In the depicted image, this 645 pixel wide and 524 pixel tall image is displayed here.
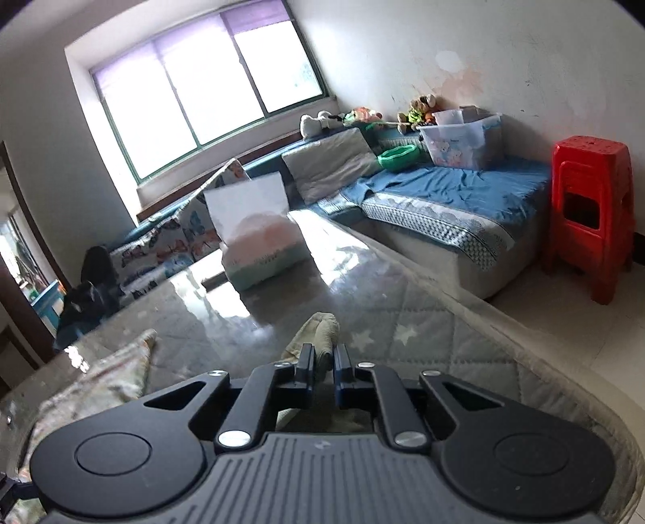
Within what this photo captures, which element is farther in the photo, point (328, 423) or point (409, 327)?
point (409, 327)

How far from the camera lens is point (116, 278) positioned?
5.590ft

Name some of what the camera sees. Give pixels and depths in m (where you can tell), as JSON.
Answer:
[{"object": "red stool", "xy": [591, 214]}, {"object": "sleeve cuff", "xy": [325, 329], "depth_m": 0.166}]

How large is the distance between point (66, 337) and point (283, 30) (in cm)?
319.9

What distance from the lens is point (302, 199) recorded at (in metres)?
1.981

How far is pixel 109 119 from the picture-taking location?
1999 millimetres

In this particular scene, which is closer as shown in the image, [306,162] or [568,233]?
[568,233]

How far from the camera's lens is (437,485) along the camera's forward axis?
42 mm

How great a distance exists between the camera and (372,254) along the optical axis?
365mm

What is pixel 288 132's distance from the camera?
100.82 inches

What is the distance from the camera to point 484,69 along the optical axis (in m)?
1.083

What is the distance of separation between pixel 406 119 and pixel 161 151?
2.162 m

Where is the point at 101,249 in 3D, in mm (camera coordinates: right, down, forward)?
(-1496, -210, 1632)

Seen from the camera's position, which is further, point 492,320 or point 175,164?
point 175,164

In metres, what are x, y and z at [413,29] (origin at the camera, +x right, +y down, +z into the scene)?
(0.558, -1.520, 1.276)

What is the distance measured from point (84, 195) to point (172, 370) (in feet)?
7.046

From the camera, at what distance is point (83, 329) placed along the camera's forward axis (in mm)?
1254

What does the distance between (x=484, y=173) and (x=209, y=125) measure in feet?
7.867
